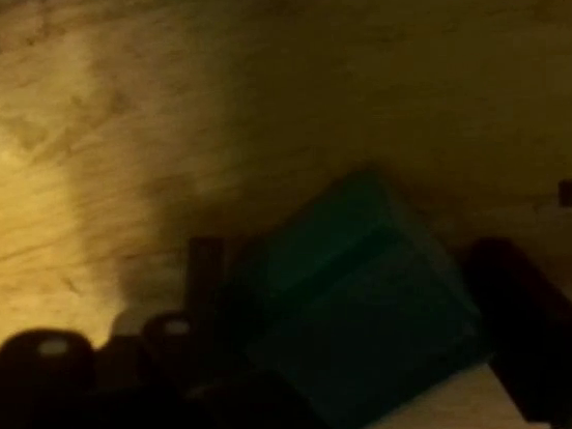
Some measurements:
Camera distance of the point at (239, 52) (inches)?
6.0 inches
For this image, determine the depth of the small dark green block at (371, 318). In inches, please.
5.5 inches
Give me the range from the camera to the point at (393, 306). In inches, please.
5.5 inches
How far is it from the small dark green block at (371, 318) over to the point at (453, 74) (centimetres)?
5.1 centimetres
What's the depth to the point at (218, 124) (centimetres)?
15.7 centimetres
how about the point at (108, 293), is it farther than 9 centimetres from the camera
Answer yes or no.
Yes
